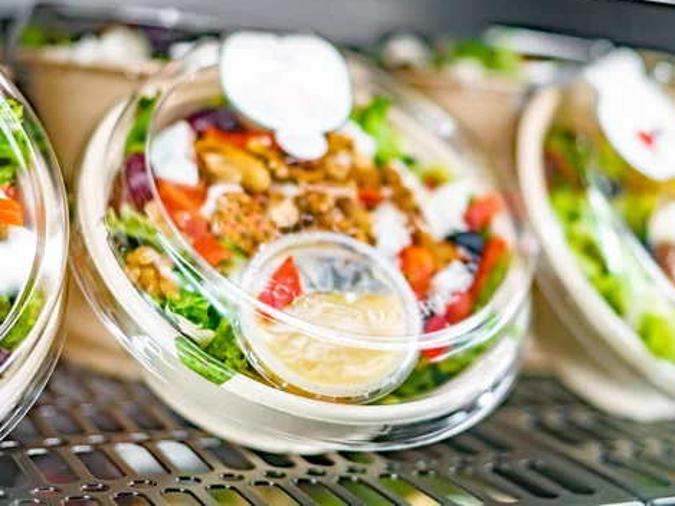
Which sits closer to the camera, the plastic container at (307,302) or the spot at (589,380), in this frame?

The plastic container at (307,302)

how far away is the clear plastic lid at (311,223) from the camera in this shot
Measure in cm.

Roughly 49.2 centimeters

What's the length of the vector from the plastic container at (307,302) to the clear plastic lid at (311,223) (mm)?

Roughly 37 millimeters

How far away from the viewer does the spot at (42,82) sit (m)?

Roughly 0.512 meters

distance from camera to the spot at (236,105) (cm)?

Roughly 51.3 centimeters

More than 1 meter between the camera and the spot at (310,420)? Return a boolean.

False

